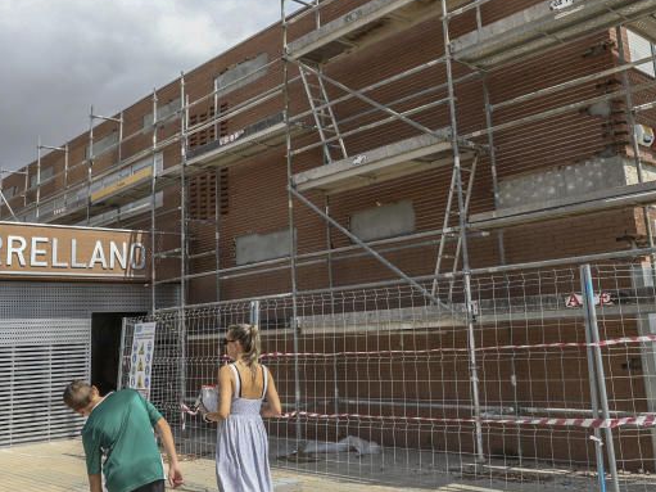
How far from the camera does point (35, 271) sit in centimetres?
1409

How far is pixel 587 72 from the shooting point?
372 inches

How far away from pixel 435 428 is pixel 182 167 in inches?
308

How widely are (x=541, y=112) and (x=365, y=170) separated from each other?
2741 mm

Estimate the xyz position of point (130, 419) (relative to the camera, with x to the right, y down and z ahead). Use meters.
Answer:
(-1.23, 1.06, 4.58)

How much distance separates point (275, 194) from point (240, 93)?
3035 millimetres

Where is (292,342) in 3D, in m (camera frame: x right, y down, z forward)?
(-0.63, 1.67, 12.80)

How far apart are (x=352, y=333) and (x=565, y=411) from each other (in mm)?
3467

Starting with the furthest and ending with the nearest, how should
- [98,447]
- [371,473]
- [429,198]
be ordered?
[429,198]
[371,473]
[98,447]

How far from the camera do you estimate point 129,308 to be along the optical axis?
16008 mm

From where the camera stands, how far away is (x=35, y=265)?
14.1 meters

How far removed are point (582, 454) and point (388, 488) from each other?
2491mm

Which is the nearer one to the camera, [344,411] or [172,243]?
[344,411]

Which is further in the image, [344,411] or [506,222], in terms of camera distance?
[344,411]

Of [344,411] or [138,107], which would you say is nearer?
[344,411]

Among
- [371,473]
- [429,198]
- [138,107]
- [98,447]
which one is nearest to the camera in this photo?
[98,447]

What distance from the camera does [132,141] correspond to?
2060 cm

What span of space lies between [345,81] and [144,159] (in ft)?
26.1

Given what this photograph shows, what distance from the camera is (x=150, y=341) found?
12.3 metres

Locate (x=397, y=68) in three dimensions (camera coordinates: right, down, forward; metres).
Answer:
(1.21, -3.10, 12.18)

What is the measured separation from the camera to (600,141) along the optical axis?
9.23 meters

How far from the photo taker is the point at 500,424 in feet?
31.7

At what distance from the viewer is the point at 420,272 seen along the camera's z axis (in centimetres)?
1143
